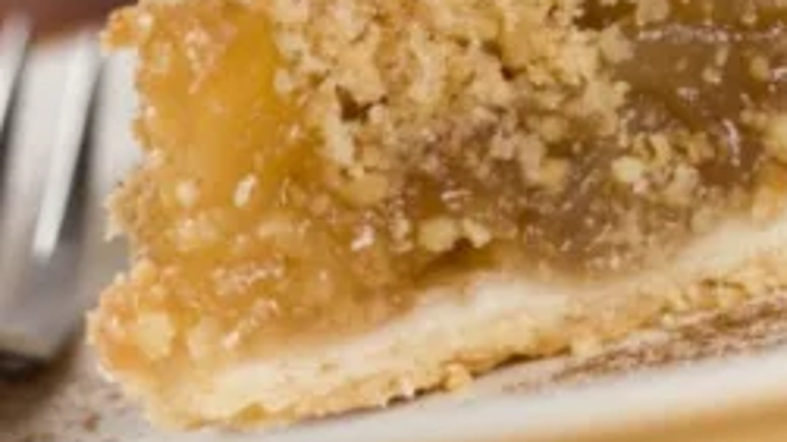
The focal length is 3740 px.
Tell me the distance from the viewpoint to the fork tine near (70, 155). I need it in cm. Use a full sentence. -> From the viewpoint of this photo, the fork tine near (70, 155) is 37.2 centimetres away.
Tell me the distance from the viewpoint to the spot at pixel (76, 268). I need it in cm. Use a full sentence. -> From the viewpoint of this photo, the spot at pixel (76, 268) is 35.9 centimetres away.
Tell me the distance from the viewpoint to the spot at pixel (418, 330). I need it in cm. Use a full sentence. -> From the viewpoint of this photo, the spot at pixel (418, 330) is 31.9 centimetres away.
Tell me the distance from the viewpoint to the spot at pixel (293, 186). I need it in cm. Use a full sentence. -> From the viewpoint of this photo, the spot at pixel (293, 186) is 31.4 centimetres away.
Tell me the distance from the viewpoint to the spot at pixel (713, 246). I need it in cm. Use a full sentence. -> From the viewpoint of this photo, the spot at pixel (713, 246) is 32.8 centimetres away.
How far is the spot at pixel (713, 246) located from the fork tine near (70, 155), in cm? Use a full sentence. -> The straight-line distance between the spot at pixel (713, 246) and the fork tine near (70, 155) is 7.7 centimetres.
